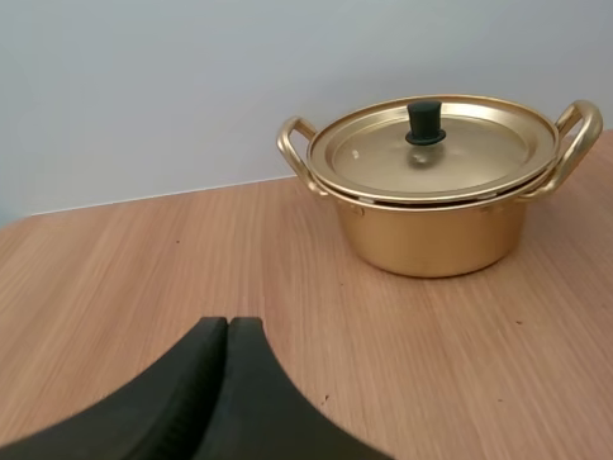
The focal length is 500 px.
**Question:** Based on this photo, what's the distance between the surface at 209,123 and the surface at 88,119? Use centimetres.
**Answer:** Just about 12 centimetres.

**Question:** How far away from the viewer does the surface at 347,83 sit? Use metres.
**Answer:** Approximately 0.45 metres.

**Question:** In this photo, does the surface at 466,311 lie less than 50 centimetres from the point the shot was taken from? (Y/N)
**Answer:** Y

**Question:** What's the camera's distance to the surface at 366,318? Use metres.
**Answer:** Depth: 0.31 metres.

